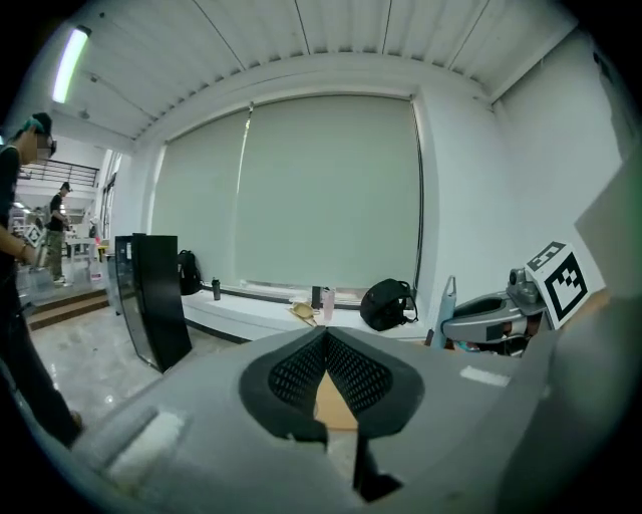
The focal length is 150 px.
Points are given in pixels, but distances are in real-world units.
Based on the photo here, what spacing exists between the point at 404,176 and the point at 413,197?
0.659 ft

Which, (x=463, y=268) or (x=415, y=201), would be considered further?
(x=415, y=201)

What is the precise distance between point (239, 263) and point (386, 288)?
4.410ft

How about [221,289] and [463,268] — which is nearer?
[463,268]

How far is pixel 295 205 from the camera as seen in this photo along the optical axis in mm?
1261

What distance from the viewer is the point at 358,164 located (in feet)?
3.838

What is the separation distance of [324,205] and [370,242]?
0.495 meters

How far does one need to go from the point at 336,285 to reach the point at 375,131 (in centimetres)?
145.5

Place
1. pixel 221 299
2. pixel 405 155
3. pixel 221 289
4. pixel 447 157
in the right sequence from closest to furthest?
pixel 447 157 → pixel 405 155 → pixel 221 299 → pixel 221 289

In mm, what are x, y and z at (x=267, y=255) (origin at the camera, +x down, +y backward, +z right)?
(3, -1331, -511)

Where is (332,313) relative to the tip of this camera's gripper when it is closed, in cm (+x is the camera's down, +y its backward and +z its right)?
(46.1, -116.8, 7.1)

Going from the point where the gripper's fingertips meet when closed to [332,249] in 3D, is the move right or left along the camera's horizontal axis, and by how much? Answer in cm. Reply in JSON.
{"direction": "right", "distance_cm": 6.8}

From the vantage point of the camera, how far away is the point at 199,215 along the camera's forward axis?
4.554ft

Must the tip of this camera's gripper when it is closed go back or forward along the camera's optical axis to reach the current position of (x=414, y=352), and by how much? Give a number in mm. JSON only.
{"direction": "back", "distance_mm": 43}

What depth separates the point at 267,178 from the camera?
1.265m

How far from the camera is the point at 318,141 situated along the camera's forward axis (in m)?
1.182

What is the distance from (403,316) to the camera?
41.12 inches

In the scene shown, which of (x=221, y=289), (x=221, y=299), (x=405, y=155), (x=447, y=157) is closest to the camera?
(x=447, y=157)

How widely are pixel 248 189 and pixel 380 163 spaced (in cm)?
123.1

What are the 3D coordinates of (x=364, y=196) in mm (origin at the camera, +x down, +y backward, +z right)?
(-492, -1195, 343)

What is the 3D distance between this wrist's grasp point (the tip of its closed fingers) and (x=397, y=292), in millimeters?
1062

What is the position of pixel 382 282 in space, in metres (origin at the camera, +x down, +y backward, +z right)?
(0.222, -1.165, 0.476)

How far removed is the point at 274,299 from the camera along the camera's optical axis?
1452 mm

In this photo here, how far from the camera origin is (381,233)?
3.974ft

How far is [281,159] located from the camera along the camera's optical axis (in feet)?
4.048

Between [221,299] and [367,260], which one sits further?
[221,299]

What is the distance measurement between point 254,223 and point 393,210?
48.86 inches
